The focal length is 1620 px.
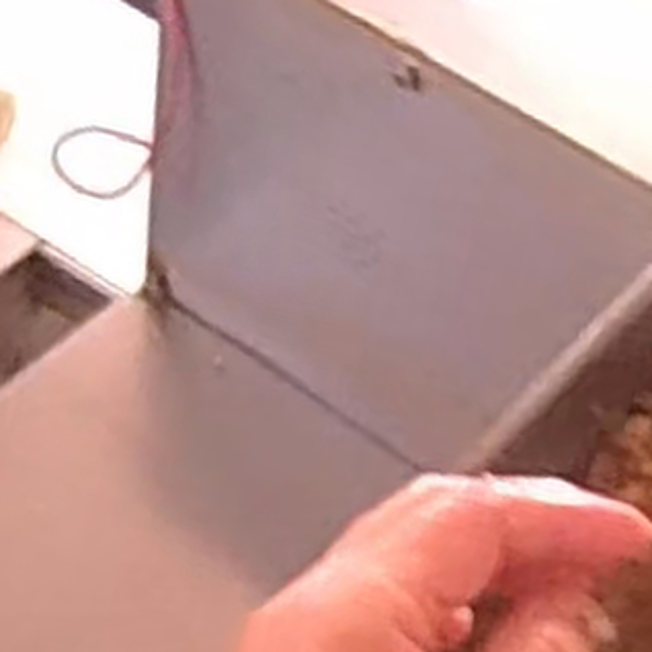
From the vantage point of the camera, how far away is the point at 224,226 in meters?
0.82

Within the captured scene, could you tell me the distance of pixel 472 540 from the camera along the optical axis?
0.33 metres

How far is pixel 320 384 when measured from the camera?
839 mm

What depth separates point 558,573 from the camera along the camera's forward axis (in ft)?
1.12

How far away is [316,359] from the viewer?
0.83 meters

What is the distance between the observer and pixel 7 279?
1276 mm

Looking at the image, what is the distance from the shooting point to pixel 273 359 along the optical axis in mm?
849

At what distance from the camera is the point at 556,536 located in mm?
339

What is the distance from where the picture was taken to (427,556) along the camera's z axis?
321 mm
